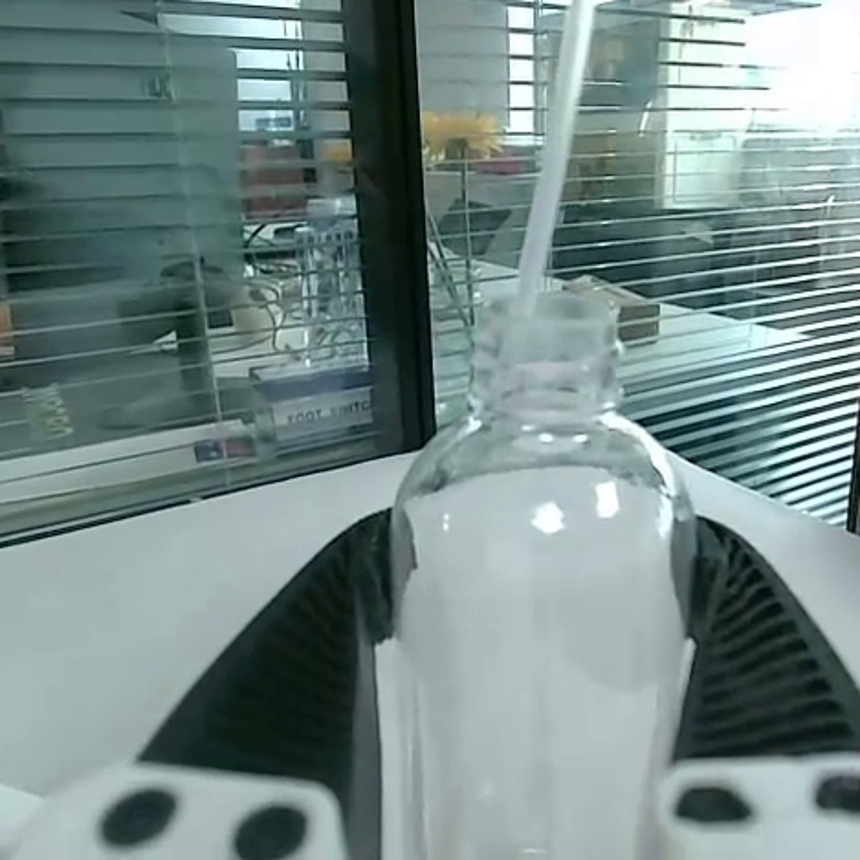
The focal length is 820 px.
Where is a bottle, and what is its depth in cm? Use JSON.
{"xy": [541, 540], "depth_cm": 11.4}
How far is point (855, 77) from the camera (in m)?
1.070
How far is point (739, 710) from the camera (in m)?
0.092
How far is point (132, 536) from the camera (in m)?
0.621
